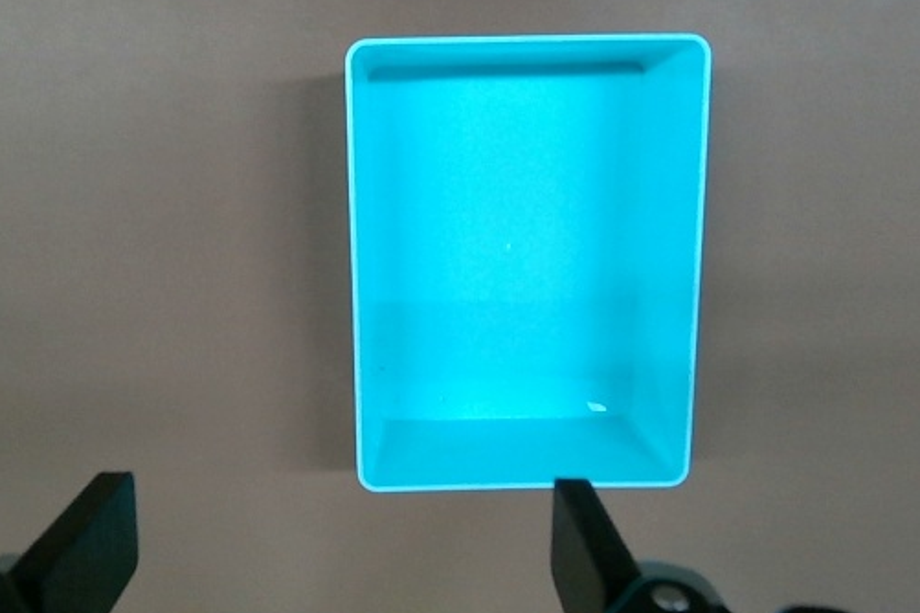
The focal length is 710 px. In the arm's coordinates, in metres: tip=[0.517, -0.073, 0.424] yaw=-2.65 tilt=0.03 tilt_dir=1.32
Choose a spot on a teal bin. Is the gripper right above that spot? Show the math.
Teal bin: pixel (526, 169)
Spot straight below the gripper: (389, 235)
Error right in the picture ≈ 0.109 m
Error up in the picture ≈ 0.052 m
Picture right, in the arm's axes = (cos(yaw), sin(yaw)) = (cos(-2.65), sin(-2.65)) = (-0.882, -0.472)
Picture up, in the arm's axes = (-sin(yaw), cos(yaw)) = (0.472, -0.882)
Move = error right · picture right + error up · picture up = 0.109 · (-0.882, -0.472) + 0.052 · (0.472, -0.882) = (-0.072, -0.097) m
Target = tip + move = (0.517, -0.073) + (-0.072, -0.097) = (0.445, -0.170) m
Length of the move = √((-0.072)² + (-0.097)²) = 0.121 m
Lined up (within 0.02 m)? 0.121 ≥ 0.02, so no
